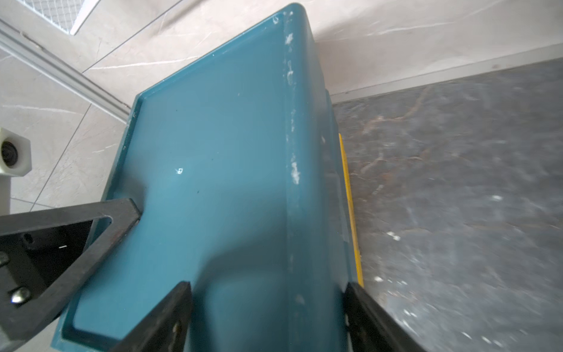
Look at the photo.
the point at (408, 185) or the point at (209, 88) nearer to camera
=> The point at (209, 88).
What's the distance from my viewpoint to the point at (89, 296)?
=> Approx. 0.131 meters.
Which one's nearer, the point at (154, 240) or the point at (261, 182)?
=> The point at (261, 182).
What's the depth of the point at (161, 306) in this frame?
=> Approx. 0.067 meters.
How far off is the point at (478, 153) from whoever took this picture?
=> Approx. 0.257 meters.
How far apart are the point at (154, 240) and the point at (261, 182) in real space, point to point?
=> Approx. 0.080 meters.
